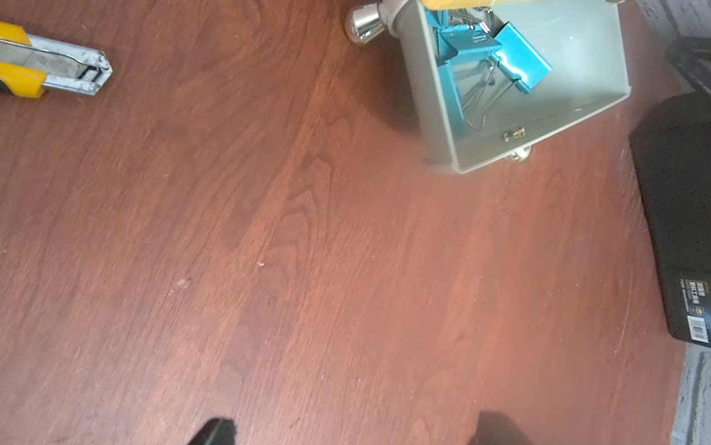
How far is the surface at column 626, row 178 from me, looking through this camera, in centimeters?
50.9
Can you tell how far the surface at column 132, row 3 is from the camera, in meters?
0.196
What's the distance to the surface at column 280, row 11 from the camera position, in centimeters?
23.9
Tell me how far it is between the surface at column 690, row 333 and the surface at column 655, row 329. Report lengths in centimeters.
4.6
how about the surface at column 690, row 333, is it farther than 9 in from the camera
yep
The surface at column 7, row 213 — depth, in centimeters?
17.4
